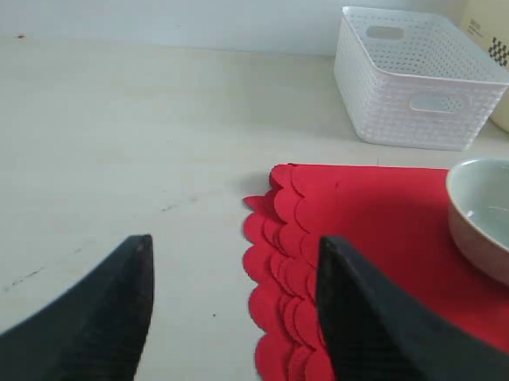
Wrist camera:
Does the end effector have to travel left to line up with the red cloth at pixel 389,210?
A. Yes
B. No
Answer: B
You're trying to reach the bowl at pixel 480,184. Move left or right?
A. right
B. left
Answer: A
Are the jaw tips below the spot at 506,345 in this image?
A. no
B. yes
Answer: A
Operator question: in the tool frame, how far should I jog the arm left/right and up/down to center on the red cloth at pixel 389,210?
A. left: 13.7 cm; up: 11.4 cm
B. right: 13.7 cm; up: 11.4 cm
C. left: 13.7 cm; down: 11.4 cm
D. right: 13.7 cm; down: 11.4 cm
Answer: D
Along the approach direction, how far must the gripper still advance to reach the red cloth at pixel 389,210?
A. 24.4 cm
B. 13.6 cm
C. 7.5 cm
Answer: A
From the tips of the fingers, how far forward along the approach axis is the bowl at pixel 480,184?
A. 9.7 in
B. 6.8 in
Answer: A
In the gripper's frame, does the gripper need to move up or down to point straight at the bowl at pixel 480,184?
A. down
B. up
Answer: A
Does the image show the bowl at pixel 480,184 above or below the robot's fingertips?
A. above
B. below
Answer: A
